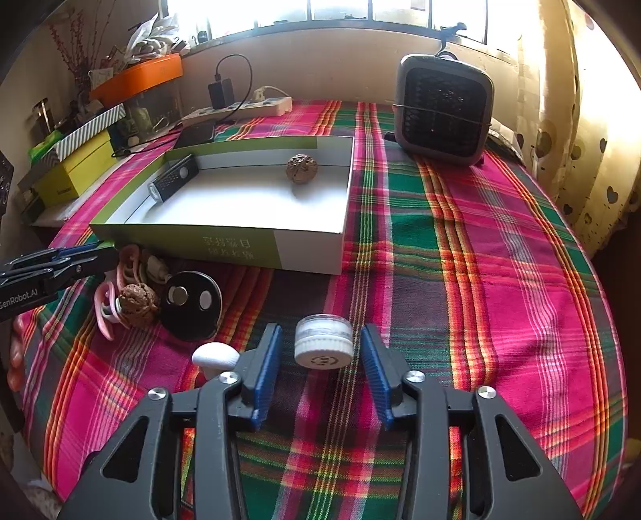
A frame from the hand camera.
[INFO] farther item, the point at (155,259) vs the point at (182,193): The point at (182,193).
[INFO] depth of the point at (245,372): 8.0 cm.
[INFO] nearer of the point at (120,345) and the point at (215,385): The point at (215,385).
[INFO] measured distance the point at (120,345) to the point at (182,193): 17.5 cm.
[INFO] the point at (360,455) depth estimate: 8.8 cm.
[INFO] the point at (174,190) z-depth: 23.4 cm.
